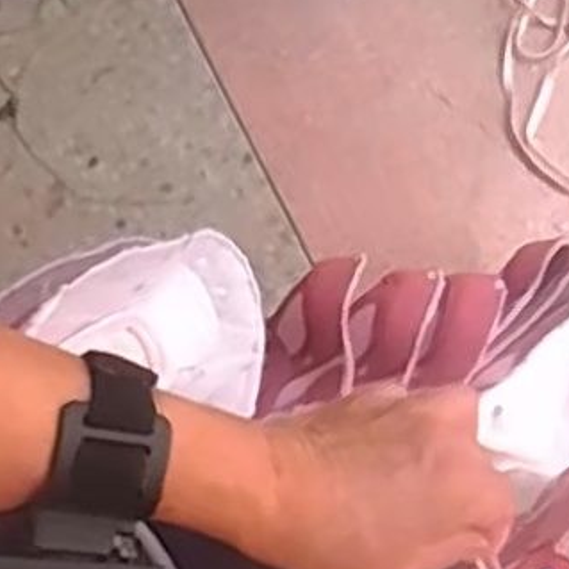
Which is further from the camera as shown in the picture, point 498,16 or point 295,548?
point 498,16

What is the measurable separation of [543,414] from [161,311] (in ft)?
1.011

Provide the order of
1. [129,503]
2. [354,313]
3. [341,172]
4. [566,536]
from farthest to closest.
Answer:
[341,172] → [354,313] → [566,536] → [129,503]

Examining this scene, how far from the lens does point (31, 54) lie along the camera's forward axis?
3.528ft

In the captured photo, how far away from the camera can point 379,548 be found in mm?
392

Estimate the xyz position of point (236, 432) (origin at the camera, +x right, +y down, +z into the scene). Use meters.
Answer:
(-0.016, 0.050, 0.389)

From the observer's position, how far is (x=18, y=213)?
1.027 meters

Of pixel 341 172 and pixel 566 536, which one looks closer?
pixel 566 536

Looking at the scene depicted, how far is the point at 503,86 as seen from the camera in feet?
3.409

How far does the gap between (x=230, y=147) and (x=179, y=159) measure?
0.047 m

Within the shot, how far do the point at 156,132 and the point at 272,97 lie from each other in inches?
4.21

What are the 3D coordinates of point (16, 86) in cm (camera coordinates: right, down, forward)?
(-23.4, -17.2, 106.0)

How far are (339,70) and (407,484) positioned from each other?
702mm

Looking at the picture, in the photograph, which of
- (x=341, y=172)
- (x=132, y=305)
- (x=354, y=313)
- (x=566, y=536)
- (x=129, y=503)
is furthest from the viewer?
(x=341, y=172)

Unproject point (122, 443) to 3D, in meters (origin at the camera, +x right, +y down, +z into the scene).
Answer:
(-0.049, 0.048, 0.353)

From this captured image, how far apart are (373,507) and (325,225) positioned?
2.023 ft

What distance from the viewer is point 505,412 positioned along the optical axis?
0.835m

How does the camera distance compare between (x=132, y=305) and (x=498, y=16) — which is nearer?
(x=132, y=305)

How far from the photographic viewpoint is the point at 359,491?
390mm

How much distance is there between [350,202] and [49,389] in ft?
2.187

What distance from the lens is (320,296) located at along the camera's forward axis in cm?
77.7

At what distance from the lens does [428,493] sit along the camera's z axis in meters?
0.398

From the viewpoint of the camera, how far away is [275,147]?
1.028 meters
